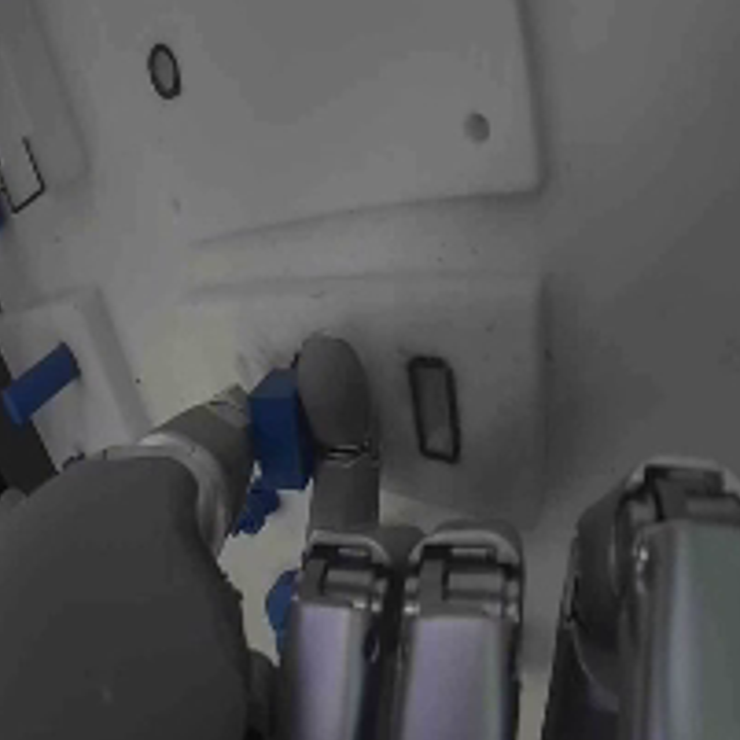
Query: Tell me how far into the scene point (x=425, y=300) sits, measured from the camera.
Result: 109 millimetres from the camera.
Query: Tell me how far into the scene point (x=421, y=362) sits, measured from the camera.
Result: 116 millimetres from the camera.
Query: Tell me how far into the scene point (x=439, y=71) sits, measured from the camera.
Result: 87 millimetres from the camera.
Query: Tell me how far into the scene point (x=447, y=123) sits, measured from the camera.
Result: 91 millimetres from the camera.
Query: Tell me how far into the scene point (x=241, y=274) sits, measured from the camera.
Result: 145 millimetres from the camera.
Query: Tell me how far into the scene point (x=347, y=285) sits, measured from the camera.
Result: 122 millimetres from the camera.
